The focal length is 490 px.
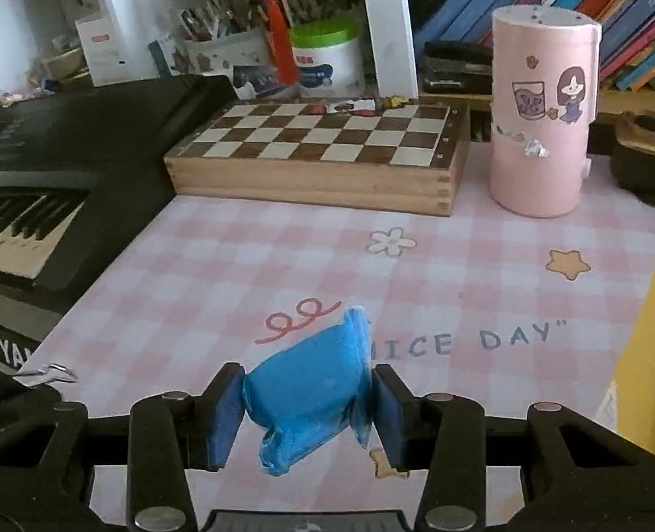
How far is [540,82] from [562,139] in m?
0.049

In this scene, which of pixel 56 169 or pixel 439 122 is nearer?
pixel 439 122

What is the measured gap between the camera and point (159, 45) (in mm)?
700

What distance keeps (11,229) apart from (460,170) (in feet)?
1.643

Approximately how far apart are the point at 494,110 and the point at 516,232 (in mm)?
101

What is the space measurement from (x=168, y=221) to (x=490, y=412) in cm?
34.8

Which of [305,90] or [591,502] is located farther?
[305,90]

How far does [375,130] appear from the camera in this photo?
45.0 centimetres

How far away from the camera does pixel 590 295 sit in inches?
12.51

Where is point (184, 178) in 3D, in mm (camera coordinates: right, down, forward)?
(-147, -90, 491)

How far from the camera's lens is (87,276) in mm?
422

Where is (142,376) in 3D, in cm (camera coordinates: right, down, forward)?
(-12.9, 7.8, 32.3)

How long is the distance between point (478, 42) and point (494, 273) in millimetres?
312

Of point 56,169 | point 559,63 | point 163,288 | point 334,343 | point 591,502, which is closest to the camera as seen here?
point 591,502

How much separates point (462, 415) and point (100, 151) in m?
0.562

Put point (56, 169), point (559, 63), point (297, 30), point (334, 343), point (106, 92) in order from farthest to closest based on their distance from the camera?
point (106, 92) > point (297, 30) > point (56, 169) > point (559, 63) > point (334, 343)

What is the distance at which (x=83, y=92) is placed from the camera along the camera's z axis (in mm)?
678

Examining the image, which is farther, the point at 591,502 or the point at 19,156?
the point at 19,156

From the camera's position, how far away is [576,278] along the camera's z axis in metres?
0.333

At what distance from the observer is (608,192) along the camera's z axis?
0.404 meters

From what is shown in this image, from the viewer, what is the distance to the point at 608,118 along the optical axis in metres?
0.430

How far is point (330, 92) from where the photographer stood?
1.962 ft

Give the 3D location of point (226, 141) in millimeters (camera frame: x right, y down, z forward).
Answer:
(-102, -127, 487)
